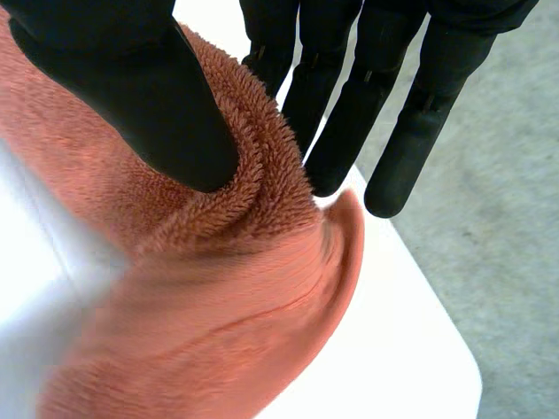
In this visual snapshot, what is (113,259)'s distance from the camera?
28.1 cm

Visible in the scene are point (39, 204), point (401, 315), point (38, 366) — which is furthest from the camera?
point (401, 315)

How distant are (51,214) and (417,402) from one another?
473 millimetres

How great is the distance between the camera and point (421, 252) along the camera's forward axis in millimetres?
652

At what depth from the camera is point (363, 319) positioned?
0.464m

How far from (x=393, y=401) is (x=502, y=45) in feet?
1.704

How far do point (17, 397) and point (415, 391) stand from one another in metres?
0.443

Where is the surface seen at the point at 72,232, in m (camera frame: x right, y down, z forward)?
(-0.162, 0.018, 0.269)

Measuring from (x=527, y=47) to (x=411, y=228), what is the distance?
0.330 metres

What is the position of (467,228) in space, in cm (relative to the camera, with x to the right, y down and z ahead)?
(32.1, 3.2, 59.6)

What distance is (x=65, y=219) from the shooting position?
0.889ft

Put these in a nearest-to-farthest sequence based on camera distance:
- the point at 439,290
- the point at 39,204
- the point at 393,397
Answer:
the point at 39,204, the point at 393,397, the point at 439,290

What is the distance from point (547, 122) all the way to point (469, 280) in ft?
0.917

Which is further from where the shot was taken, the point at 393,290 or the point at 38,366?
the point at 393,290

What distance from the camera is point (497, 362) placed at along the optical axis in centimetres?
61.7

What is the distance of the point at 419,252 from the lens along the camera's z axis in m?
0.654

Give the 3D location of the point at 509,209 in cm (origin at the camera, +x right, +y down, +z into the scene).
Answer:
(36.6, 0.0, 55.3)

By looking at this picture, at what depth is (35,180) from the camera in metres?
0.269

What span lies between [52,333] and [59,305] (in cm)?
1.9

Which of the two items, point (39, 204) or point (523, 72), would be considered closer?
point (39, 204)

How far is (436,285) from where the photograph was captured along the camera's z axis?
25.58 inches

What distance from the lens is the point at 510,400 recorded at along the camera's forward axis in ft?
2.031

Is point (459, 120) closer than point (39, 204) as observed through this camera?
No
